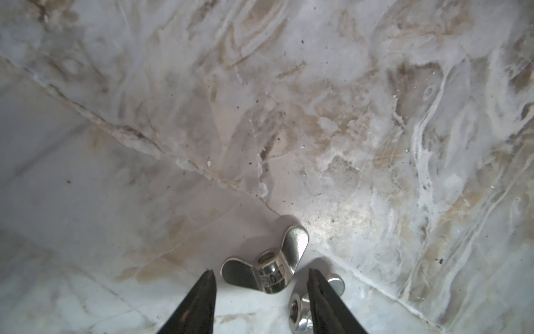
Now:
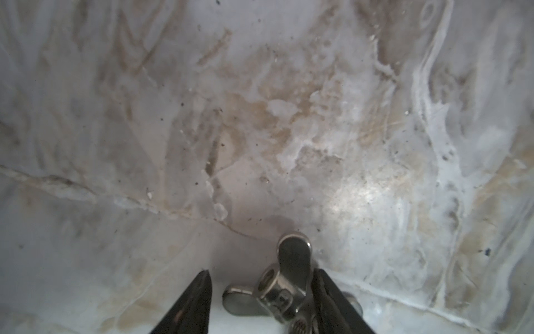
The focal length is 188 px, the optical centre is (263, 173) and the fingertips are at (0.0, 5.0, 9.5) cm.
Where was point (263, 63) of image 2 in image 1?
[322, 90]
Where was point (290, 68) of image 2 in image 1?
[339, 99]
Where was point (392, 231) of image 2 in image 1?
[383, 232]
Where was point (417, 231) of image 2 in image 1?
[399, 236]
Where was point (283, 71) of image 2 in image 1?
[334, 100]
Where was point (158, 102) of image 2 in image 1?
[239, 94]
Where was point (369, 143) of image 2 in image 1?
[379, 165]
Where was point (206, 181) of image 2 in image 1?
[258, 163]
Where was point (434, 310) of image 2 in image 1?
[401, 301]
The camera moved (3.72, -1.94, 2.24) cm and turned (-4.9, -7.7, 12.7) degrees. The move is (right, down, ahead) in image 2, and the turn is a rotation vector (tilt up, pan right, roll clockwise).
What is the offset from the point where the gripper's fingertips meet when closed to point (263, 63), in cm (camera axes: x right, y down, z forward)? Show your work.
Match in image 1: (322, 90)
Lens distortion: small
Without the rotation = (322, 90) rotated by (4.9, 7.7, -12.7) degrees = (331, 50)
Shift in x = 331 − 263 = 68 px
Pixels from centre = 331 − 263 = 68 px
Depth = (focal length × move right − pixels from centre × move ahead) / shift = (188 × 3.72 − 68 × 2.24) / 68 = (699.36 − 152.32) / 68 = 547.04 / 68 = 8.0 cm
Right of the camera ≈ 0.0 cm
Down from the camera ≈ -4.4 cm
From the fingertips = (right, down, depth) − fingertips = (0.0, -4.4, 8.0) − (0.0, 5.0, 9.5) = (0.0, -9.4, -1.5) cm
If I closed now, would that point be between the fingertips? no
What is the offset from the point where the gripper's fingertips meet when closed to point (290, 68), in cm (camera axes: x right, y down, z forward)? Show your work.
Match in image 1: (339, 99)
Lens distortion: small
Without the rotation = (339, 99) rotated by (4.9, 7.7, -12.7) degrees = (352, 55)
Shift in x = 352 − 290 = 62 px
Pixels from centre = 352 − 263 = 89 px
Depth = (focal length × move right − pixels from centre × move ahead) / shift = (188 × 3.72 − 89 × 2.24) / 62 = (699.36 − 199.36) / 62 = 500 / 62 = 8.1 cm
Right of the camera ≈ 1.2 cm
Down from the camera ≈ -4.2 cm
From the fingertips = (right, down, depth) − fingertips = (1.2, -4.2, 8.1) − (0.0, 5.0, 9.5) = (1.2, -9.2, -1.4) cm
If I closed now, would that point be between the fingertips? no
